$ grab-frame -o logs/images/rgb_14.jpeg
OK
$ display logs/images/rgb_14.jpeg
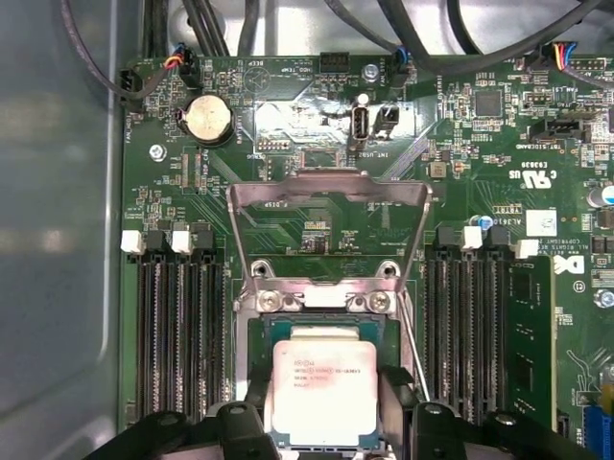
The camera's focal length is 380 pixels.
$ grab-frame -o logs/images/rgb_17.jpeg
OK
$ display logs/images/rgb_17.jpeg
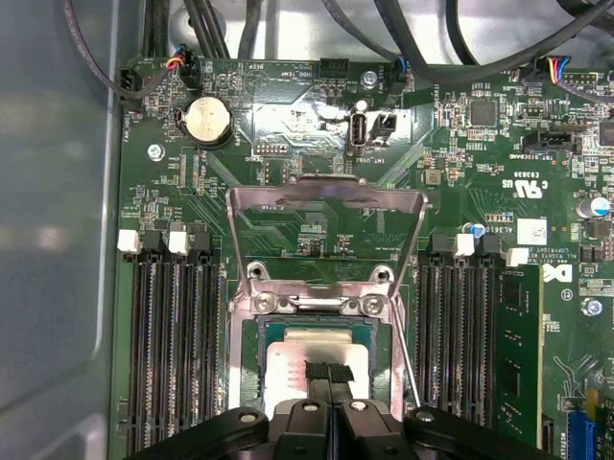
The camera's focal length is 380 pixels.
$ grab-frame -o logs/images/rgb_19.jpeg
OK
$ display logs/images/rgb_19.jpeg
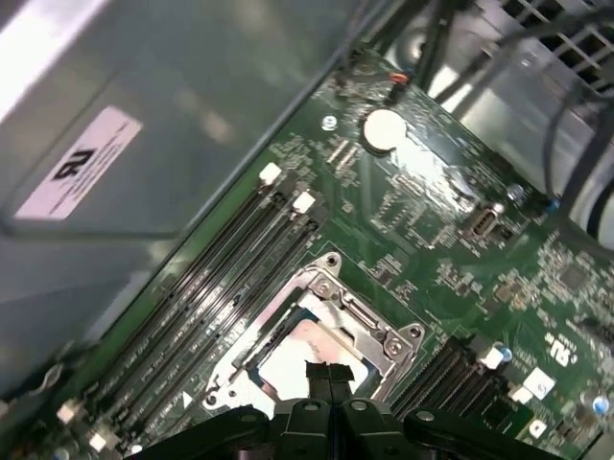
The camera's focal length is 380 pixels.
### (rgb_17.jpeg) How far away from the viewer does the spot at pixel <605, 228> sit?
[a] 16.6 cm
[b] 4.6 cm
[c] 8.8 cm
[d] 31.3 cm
a

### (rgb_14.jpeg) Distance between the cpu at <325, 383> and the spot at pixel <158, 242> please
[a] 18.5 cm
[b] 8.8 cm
b

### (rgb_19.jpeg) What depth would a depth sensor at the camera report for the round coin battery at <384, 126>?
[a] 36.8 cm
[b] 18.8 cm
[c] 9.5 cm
b

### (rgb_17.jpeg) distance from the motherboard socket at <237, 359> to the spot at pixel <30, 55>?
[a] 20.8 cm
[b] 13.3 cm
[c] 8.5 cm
b

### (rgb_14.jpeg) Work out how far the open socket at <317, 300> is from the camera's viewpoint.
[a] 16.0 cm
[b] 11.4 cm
a

